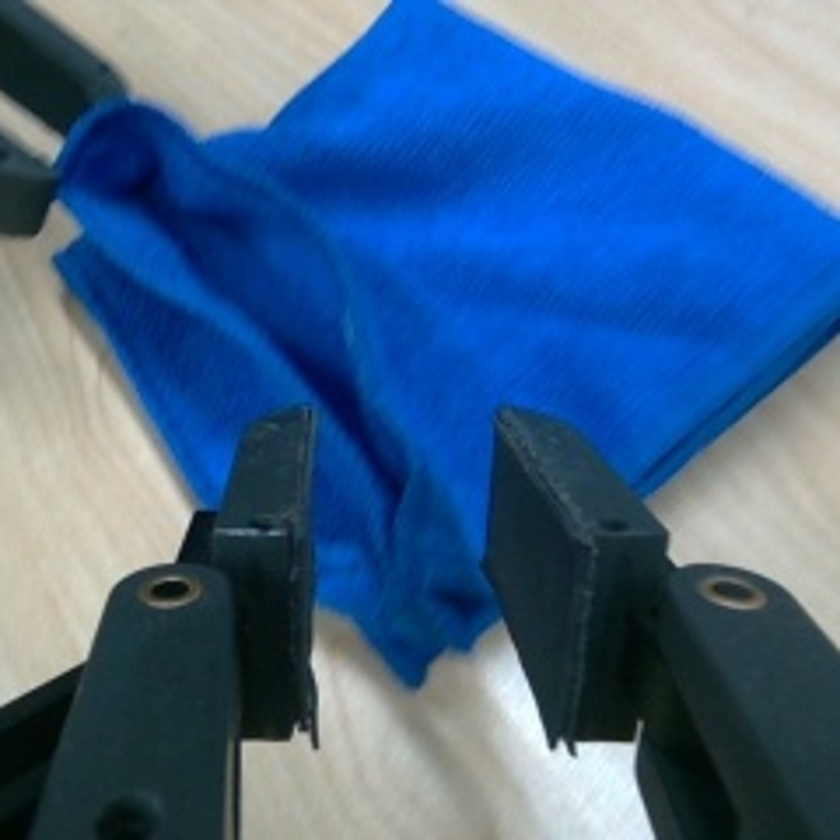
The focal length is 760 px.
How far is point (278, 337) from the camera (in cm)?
17.7
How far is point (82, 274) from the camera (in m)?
0.197
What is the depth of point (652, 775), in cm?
6.7
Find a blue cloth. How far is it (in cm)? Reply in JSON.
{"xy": [414, 257], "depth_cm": 18.3}
